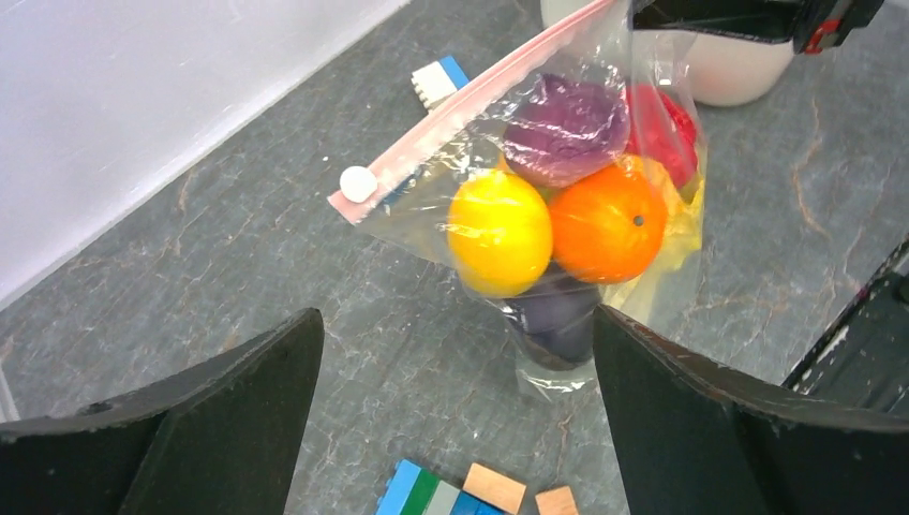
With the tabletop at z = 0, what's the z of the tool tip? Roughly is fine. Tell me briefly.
To bring its tips level with the tabletop, the hand must descend 321 mm.
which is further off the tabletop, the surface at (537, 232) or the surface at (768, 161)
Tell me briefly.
Of the surface at (537, 232) and the surface at (768, 161), the surface at (537, 232) is higher.
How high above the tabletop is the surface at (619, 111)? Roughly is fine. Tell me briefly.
Relative to the tabletop, the height of the surface at (619, 111) is 258 mm.
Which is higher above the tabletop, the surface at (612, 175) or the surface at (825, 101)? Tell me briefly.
Of the surface at (612, 175) and the surface at (825, 101), the surface at (612, 175) is higher.
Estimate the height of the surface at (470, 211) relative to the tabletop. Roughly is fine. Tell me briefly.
Measured up from the tabletop, the surface at (470, 211) is at 242 mm.
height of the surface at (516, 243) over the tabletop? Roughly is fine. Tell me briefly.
The surface at (516, 243) is 227 mm above the tabletop.
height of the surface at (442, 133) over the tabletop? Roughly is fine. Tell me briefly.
Measured up from the tabletop, the surface at (442, 133) is at 288 mm.
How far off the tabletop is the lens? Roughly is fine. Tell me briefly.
The lens's height over the tabletop is 461 mm.
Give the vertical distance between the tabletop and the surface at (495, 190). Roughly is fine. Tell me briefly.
Relative to the tabletop, the height of the surface at (495, 190) is 246 mm.
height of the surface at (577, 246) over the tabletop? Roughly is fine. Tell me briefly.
The surface at (577, 246) is 204 mm above the tabletop.
